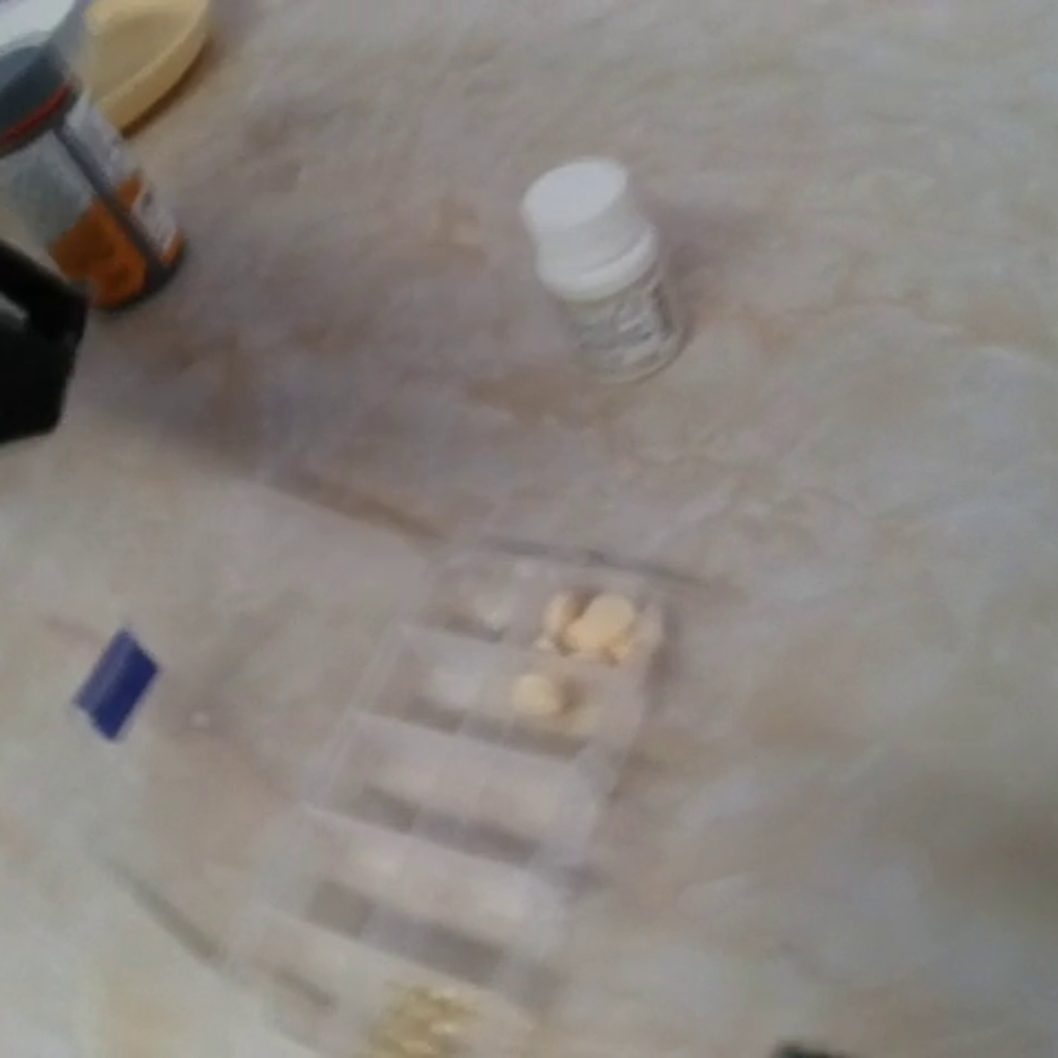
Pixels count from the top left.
Which way would you flick the cap at pixel (583, 219), right or left from the camera's view, to widen its gap to the grey-capped orange-labelled bottle at pixel (65, 170)? right
Suppose a fan blew on the grey-capped orange-labelled bottle at pixel (65, 170) from the side that faces away from the centre of the picture. Which way would it get pushed, right or left? right
If your backpack had only a little room left, which would be easier to squeeze in: the grey-capped orange-labelled bottle at pixel (65, 170) or the cap at pixel (583, 219)? the cap
Would a sticker reading 'bigger of the pair' be misplaced if it went on the grey-capped orange-labelled bottle at pixel (65, 170) rather than the cap at pixel (583, 219)? no
